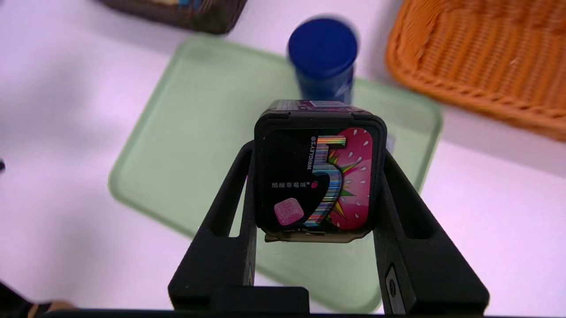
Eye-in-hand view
> Given the blue cap located at <323, 57> and the green tray located at <194, 132>, return the one farther from the camera.
the green tray
